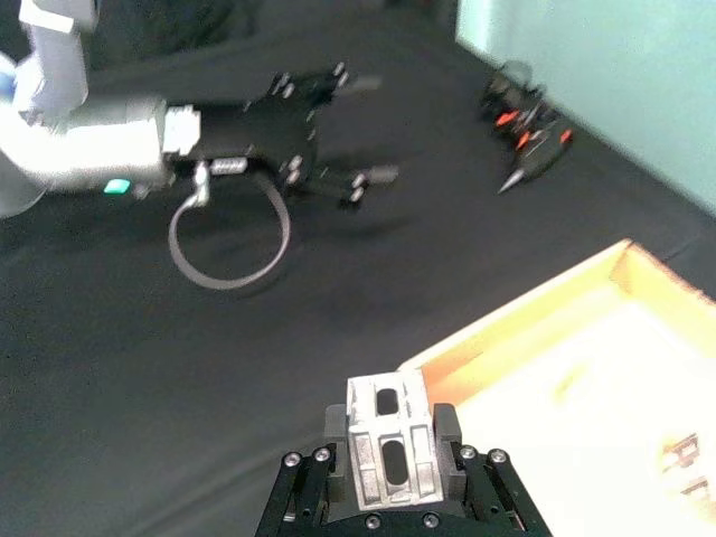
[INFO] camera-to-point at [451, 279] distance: 0.36 m
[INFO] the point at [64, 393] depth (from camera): 0.30 m
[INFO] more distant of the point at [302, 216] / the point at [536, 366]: the point at [302, 216]
